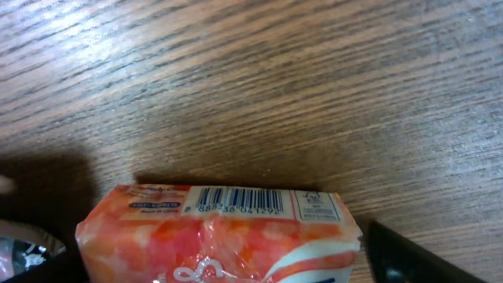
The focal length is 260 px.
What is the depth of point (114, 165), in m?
0.09
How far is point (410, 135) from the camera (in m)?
0.08
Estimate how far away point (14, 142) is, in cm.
8.9
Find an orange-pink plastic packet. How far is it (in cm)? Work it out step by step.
Position in the image: (220, 236)
Endpoints: (75, 233), (361, 233)
Apparent span = 361 - 75 = 286 px
Actual span ≈ 7.4 cm
Distance from the camera = focal length · actual span / apparent span = 260 · 7.4 / 286 = 6.7 cm
